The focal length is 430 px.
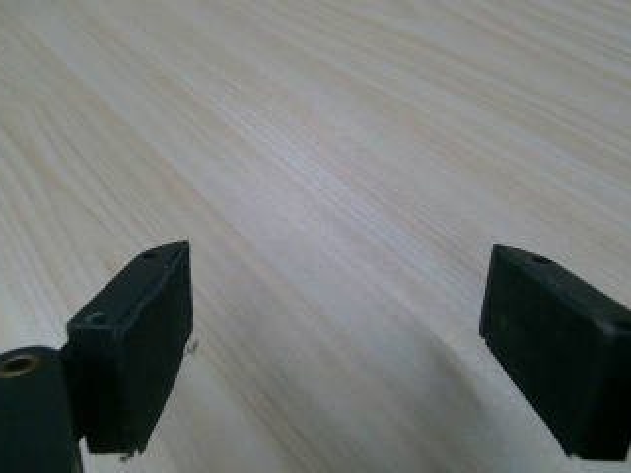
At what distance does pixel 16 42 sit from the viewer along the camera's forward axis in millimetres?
207

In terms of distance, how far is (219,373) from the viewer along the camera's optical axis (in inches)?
4.60

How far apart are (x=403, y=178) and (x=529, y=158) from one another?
0.043 metres

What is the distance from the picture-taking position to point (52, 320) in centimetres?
12.8

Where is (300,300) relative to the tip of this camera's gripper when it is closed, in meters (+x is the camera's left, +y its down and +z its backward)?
(0.008, 0.012, -0.014)

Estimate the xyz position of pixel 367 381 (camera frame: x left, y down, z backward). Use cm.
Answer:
(-1.4, 3.8, -11.4)

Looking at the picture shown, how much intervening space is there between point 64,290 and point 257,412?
0.244 feet

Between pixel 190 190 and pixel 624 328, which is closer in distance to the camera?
pixel 624 328

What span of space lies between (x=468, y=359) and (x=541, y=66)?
4.94 inches

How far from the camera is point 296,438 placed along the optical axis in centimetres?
10.7

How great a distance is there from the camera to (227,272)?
0.133 meters

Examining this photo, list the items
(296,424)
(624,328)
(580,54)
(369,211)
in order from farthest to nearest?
1. (580,54)
2. (369,211)
3. (296,424)
4. (624,328)

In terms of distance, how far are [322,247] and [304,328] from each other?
2.7 cm

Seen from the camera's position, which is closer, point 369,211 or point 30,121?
point 369,211

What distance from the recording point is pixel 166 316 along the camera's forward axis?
0.080 meters

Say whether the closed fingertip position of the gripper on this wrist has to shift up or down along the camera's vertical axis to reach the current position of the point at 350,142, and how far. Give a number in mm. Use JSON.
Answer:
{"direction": "up", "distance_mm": 41}

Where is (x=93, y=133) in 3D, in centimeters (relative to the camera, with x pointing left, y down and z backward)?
(9.0, -4.2, -16.9)

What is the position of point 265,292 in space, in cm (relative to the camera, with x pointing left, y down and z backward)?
(1.5, 1.7, -12.9)

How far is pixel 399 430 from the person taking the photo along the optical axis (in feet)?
0.351

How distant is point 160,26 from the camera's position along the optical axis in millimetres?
205

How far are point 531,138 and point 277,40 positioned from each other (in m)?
0.115

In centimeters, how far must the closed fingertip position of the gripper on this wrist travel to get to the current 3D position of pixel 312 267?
2.0

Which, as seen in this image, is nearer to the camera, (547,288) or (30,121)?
(547,288)

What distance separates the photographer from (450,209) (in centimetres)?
14.0

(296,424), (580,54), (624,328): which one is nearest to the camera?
(624,328)

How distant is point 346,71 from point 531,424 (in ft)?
0.463

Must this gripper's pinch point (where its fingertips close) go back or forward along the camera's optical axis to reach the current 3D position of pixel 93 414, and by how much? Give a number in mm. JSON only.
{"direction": "back", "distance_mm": 48}
